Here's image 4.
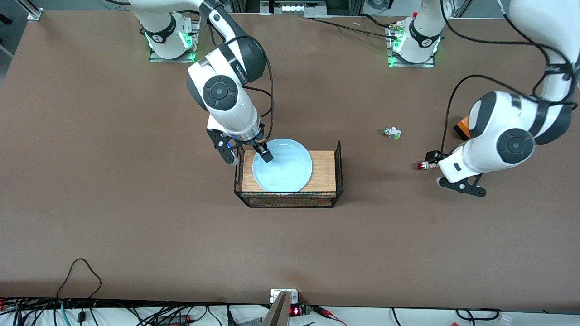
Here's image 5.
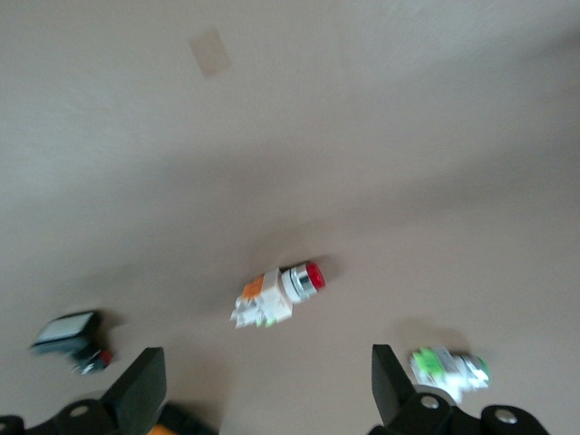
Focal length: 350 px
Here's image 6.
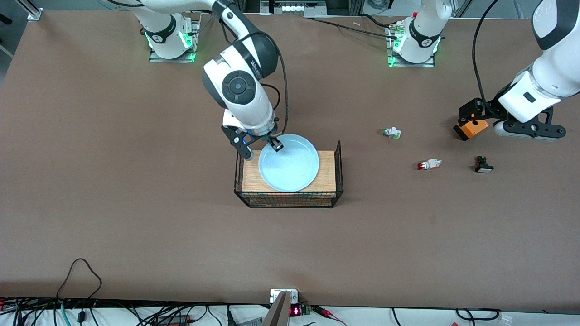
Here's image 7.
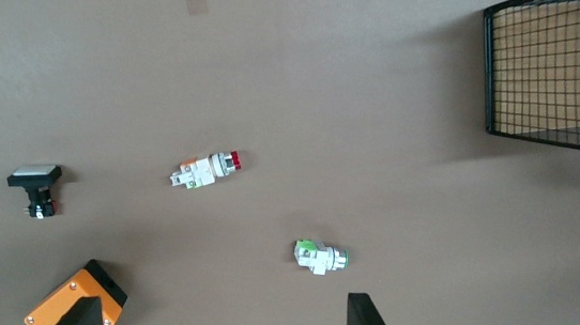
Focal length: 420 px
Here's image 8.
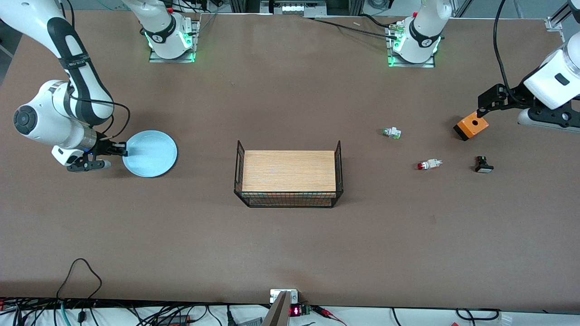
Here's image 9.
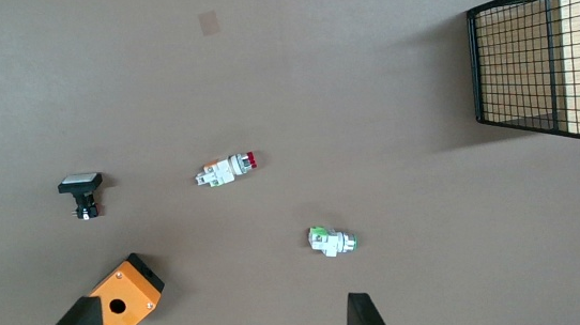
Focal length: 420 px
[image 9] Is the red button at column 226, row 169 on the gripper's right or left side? left
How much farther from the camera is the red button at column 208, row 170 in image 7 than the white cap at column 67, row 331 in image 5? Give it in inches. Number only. 6.5
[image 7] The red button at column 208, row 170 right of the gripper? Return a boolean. false
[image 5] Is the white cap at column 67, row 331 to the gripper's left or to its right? left
